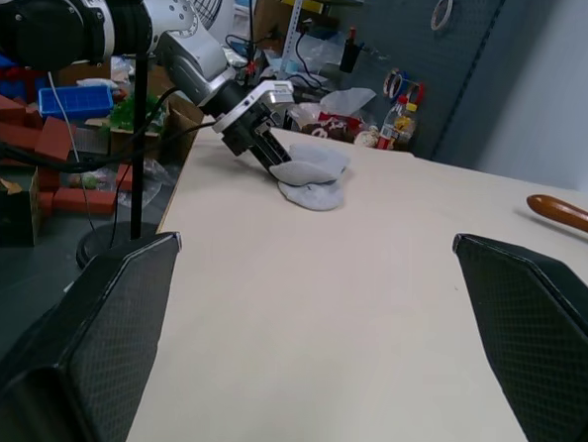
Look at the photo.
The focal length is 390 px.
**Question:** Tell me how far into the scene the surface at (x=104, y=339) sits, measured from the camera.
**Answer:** 6.3 cm

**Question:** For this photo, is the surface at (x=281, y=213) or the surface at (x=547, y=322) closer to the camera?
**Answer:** the surface at (x=547, y=322)

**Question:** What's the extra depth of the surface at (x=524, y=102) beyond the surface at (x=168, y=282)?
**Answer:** 90.2 cm

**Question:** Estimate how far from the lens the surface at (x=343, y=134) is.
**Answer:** 129.9 cm

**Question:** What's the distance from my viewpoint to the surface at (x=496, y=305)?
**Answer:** 8.4 cm

